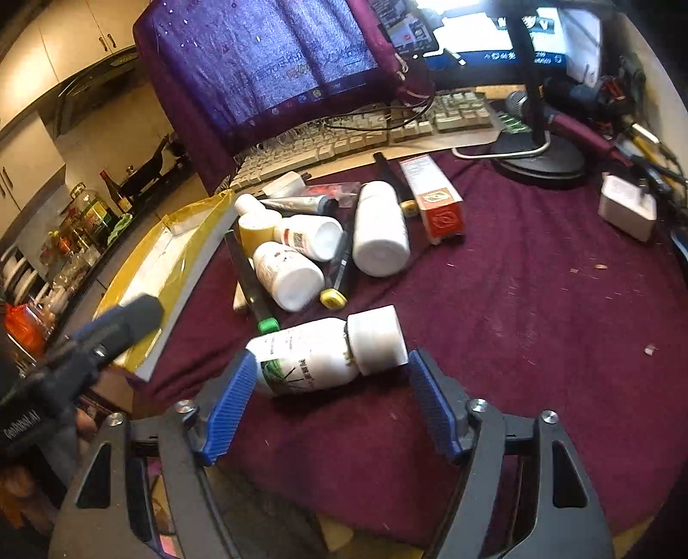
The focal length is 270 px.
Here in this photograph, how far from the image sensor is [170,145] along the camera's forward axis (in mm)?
1139

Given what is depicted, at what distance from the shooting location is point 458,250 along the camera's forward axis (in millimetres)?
158

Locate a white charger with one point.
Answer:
[628,207]

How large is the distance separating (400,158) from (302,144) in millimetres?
176

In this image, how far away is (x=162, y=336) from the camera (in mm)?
214

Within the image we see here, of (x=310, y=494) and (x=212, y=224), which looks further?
(x=212, y=224)

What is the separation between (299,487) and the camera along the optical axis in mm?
99

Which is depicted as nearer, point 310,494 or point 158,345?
point 310,494

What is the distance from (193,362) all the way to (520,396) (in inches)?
8.70

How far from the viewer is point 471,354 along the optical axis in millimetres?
112

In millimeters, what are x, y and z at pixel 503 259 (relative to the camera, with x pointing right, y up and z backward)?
(105, 15, -138)

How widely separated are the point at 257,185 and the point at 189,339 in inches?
11.04

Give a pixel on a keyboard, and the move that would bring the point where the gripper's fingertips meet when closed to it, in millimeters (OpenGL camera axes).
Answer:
(369, 142), offset (48, 220, -182)

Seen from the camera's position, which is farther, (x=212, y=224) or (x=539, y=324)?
(x=212, y=224)

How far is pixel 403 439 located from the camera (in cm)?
10.0

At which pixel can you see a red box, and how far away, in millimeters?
[438,202], 153 millimeters

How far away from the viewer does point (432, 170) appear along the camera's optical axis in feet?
0.597

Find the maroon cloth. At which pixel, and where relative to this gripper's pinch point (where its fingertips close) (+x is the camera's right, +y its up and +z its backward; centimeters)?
(537, 301), offset (10.9, 2.7, 1.9)

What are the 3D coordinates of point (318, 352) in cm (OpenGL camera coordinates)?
(-0.6, -3.1, -11.7)

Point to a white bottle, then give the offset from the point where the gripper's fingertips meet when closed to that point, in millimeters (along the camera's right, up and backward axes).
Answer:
(326, 357), offset (-4, 3, 14)

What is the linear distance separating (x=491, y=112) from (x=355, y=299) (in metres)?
0.313

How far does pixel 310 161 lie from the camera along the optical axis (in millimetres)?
349
